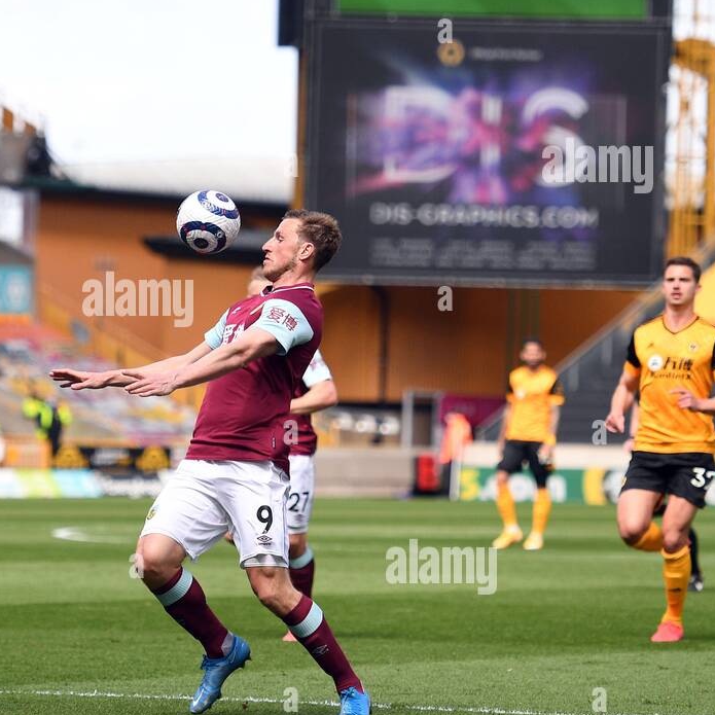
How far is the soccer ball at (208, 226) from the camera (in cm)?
824.2
